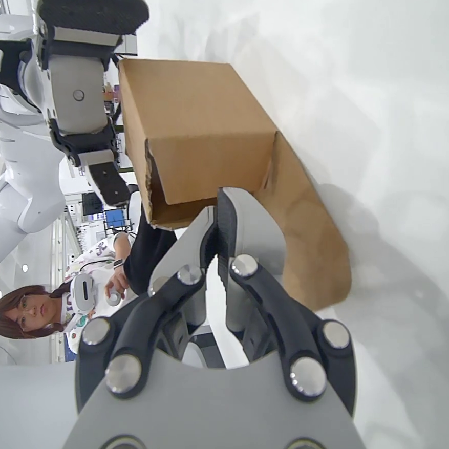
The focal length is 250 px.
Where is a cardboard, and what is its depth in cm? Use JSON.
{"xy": [198, 134], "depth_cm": 13.1}
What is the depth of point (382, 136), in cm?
9.4
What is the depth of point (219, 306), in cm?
33.6
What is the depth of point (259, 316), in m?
0.079
